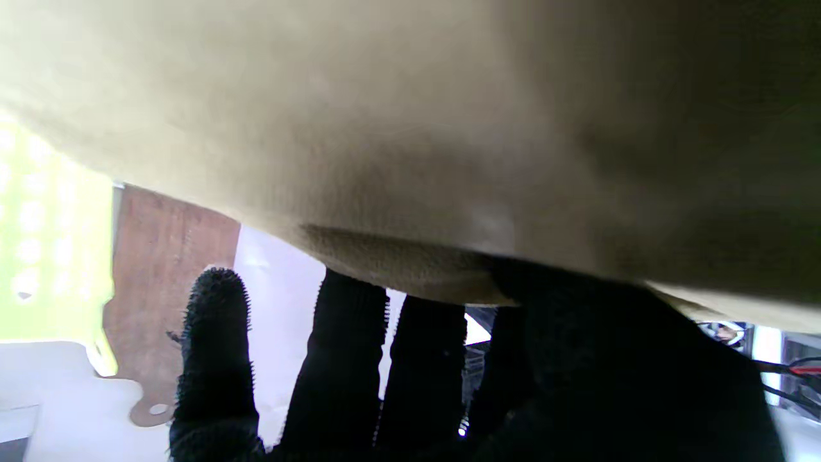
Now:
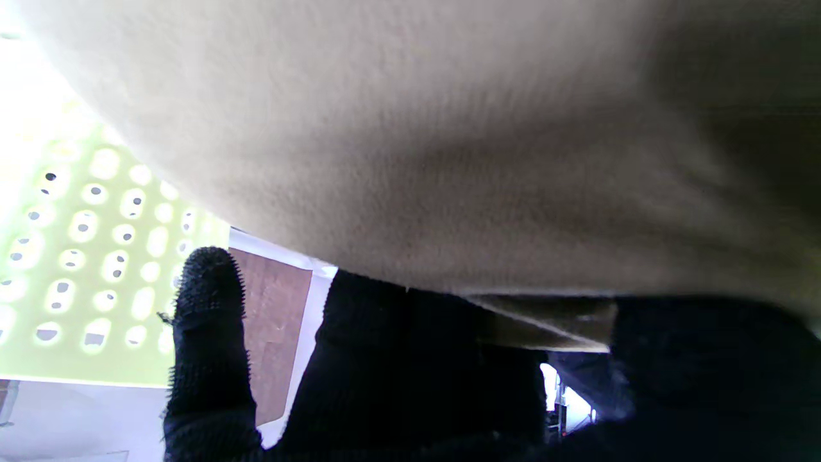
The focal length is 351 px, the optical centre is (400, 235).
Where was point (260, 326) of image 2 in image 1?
[185, 272]
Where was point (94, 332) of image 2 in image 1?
out of view
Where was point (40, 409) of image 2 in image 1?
out of view
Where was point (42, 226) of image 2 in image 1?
out of view
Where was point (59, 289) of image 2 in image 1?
out of view
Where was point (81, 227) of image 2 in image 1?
out of view
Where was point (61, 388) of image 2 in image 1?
out of view
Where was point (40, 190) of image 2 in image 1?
out of view
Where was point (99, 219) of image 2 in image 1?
out of view
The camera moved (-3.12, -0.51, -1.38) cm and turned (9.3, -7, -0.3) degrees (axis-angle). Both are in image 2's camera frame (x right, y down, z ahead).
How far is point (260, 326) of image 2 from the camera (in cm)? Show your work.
In image 1: (185, 272)
Lens distortion: small
With the camera's turn undone = (185, 272) rotated by (-9.3, 7, 0.3) degrees = (235, 326)
Parallax in x = 235 − 260 = -25 px
Pixels from centre = 235 − 400 = -165 px
Depth = (focal length × move right − pixels from centre × move ahead) ÷ parallax = (351 × (-3.12) − (-165) × (-1.38)) ÷ (-25) = (-1095.12 − 227.7) ÷ (-25) = -1322.82 ÷ (-25) = 52.9 cm
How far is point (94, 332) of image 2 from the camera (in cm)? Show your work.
In image 1: out of view, so can't triangulate
Estimated depth ≈ 17.1 cm
